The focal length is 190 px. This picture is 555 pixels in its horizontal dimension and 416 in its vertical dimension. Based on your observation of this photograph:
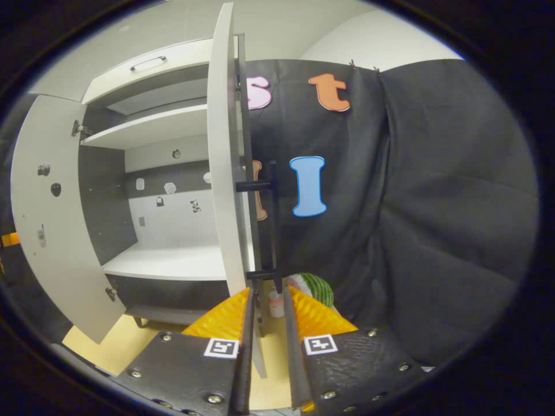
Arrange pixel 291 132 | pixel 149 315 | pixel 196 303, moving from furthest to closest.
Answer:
pixel 291 132 → pixel 196 303 → pixel 149 315

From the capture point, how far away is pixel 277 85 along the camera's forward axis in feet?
2.071

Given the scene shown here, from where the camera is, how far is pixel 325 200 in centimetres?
72.4

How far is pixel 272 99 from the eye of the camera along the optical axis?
0.634m

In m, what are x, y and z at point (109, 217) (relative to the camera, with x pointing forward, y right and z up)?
(0.426, -0.548, -0.031)

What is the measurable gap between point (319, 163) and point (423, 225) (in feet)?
1.713

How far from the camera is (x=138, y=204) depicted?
0.574 metres

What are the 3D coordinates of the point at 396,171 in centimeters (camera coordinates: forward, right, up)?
(70.0, 53.7, 18.5)

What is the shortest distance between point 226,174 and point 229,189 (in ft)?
0.035

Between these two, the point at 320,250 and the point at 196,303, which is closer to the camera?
the point at 196,303

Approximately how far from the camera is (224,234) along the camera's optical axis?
0.400 ft

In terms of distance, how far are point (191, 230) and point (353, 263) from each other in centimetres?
73.6

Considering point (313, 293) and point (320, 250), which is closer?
point (313, 293)

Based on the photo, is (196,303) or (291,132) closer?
(196,303)

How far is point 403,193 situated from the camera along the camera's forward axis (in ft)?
2.211

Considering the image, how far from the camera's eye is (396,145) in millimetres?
691

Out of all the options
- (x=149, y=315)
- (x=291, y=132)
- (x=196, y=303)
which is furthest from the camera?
(x=291, y=132)

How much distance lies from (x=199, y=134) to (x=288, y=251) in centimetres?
60.9

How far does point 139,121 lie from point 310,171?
0.595 metres

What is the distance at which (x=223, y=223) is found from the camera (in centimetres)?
12.0

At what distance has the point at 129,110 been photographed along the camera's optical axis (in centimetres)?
42.7

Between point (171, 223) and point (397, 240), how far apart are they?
0.935m

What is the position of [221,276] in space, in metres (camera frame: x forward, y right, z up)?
(0.414, -0.135, -0.191)
